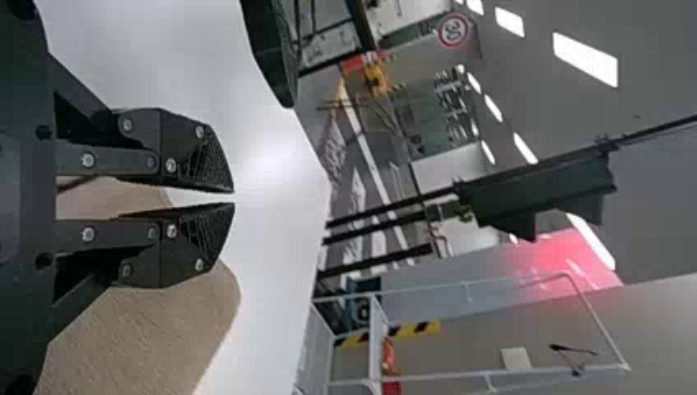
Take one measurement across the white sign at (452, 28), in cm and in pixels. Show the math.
True span ~ 56.1 cm
Opposite edges: (443, 19), (464, 40)
Apparent span = sqrt((464 - 443)**2 + (40 - 19)**2) = 30 px
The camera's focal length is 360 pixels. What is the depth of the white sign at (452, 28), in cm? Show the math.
Distance = focal length * true span / apparent span = 360 * 56.1 / 30 = 673.2 cm
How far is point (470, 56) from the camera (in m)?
7.42
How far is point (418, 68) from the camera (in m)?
7.20
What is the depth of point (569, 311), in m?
1.96
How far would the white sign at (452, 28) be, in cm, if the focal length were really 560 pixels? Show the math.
Distance = focal length * true span / apparent span = 560 * 56.1 / 30 = 1047.2 cm
